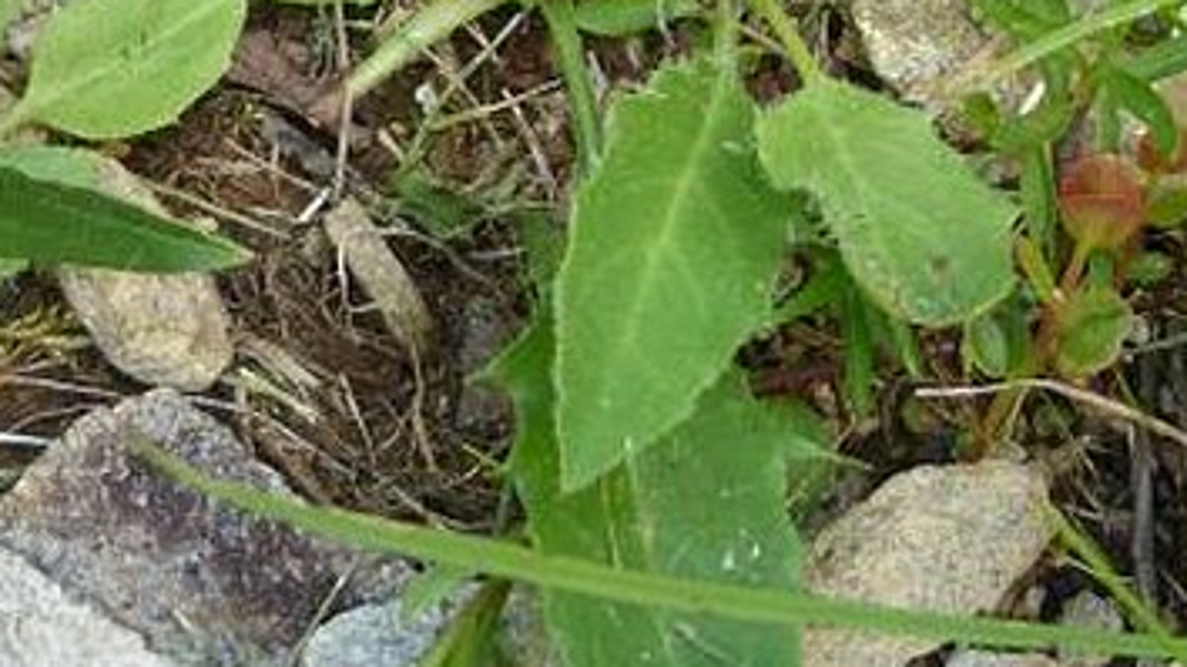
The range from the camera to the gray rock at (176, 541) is 48.3 centimetres.
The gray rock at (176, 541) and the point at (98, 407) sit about 2.1 centimetres from each other.
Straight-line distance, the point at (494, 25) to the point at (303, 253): 4.3 centimetres.
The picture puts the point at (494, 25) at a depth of 53.9 centimetres.
